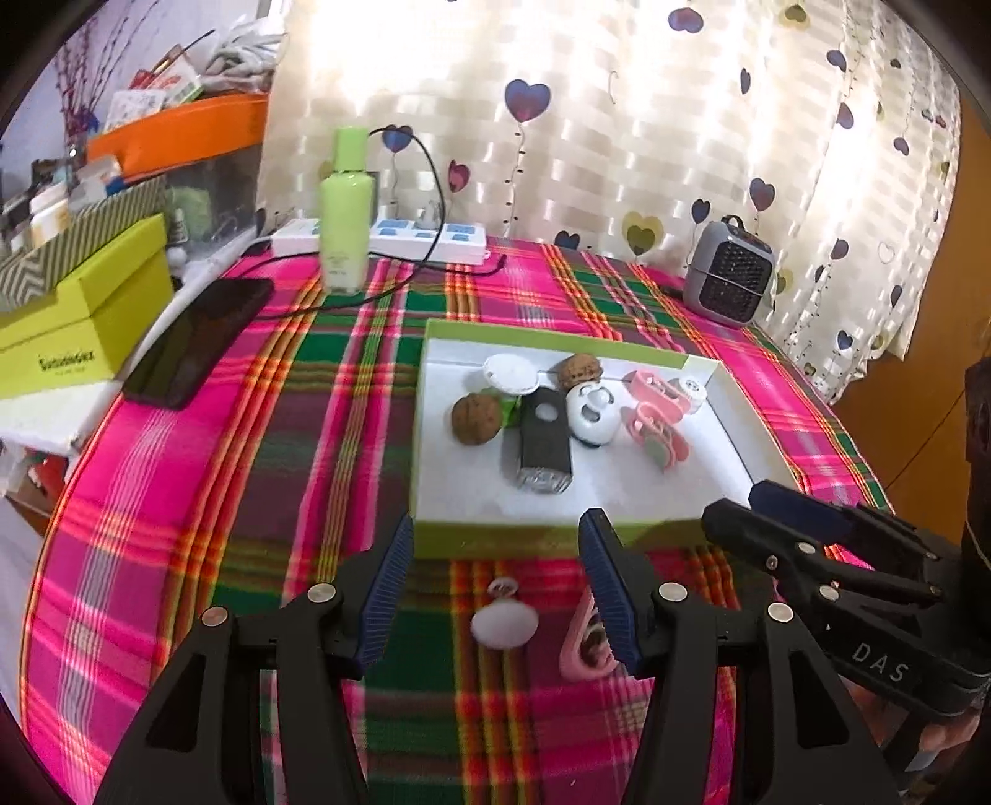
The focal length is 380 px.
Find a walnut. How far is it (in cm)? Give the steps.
Position in the image: (476, 415)
Opposite edges: (451, 419), (502, 419)
Apparent span = 502 - 451 = 51 px
True span ≈ 2.7 cm
Distance from the camera = focal length × true span / apparent span = 380 × 2.7 / 51 = 20.1 cm
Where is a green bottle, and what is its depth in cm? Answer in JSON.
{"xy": [349, 188], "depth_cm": 24.6}
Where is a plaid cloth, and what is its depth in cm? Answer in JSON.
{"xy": [235, 501], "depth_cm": 15.9}
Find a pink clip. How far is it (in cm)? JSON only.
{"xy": [648, 387], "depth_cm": 26.0}
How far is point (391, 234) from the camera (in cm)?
37.4
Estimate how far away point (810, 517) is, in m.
0.128
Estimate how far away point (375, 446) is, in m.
0.202
